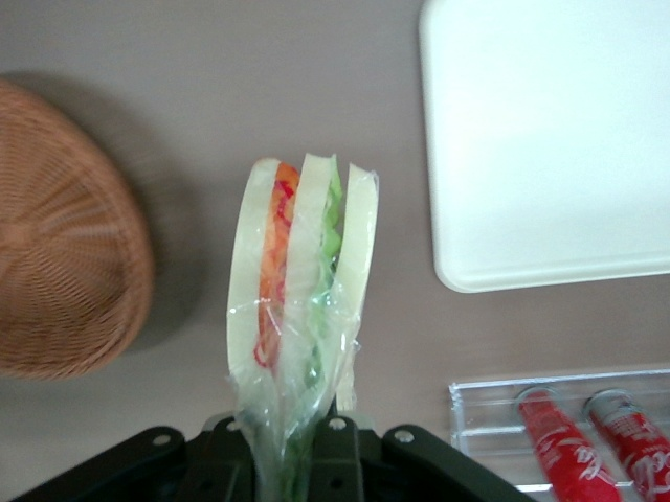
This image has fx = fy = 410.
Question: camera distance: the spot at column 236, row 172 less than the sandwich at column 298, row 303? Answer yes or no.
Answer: no

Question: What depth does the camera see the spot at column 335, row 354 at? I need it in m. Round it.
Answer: 0.13m

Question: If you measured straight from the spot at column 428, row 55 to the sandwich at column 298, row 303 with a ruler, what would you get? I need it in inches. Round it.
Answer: 11in

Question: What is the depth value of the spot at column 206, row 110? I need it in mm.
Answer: 359mm

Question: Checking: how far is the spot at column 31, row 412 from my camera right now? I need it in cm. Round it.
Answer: 52cm

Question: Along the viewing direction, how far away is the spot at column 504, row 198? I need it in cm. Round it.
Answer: 37cm

